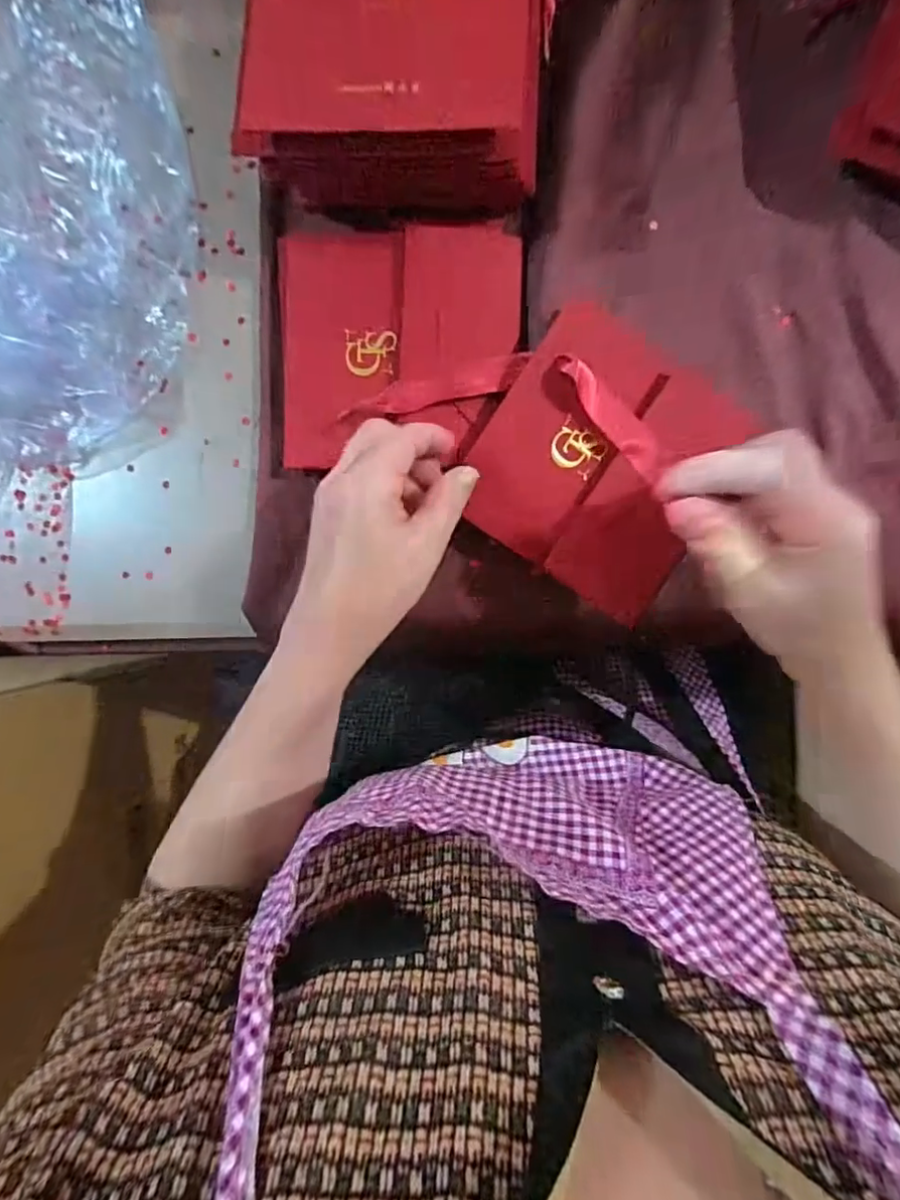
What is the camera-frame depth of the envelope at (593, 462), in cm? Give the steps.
Edges: (669, 360), (533, 563)
Actual size parallel to the image plane ~ 14.0 cm
Size in the image = sqrt((669 - 533)**2 + (563 - 360)**2) = 244 px
Focal length ~ 570 px
Depth = focal length * actual size / size in the image = 570 * 14.0 / 244 = 32.7 cm
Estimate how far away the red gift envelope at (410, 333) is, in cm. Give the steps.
Edges: (327, 231), (327, 468)
Actual size parallel to the image plane ~ 14.1 cm
Size in the image = 468 - 231 = 237 px
Depth = focal length * actual size / size in the image = 570 * 14.1 / 237 = 33.9 cm
